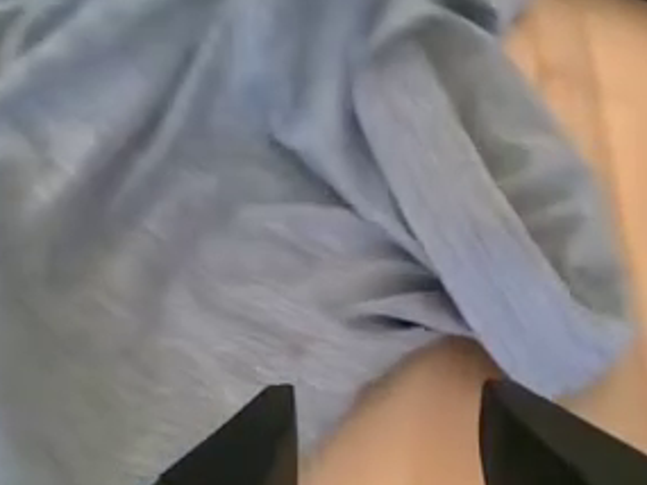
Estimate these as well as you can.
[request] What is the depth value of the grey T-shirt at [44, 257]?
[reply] Approx. 21.9 cm.
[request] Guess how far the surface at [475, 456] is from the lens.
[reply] Approx. 21.9 cm.
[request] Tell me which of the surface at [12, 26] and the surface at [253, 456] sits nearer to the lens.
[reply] The surface at [253, 456].
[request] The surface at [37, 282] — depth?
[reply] Approx. 21.3 cm.
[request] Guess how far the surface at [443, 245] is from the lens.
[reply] Approx. 24.7 cm.
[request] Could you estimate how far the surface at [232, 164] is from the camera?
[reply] Approx. 25.6 cm.
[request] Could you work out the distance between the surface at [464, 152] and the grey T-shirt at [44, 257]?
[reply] Approx. 14.5 cm.
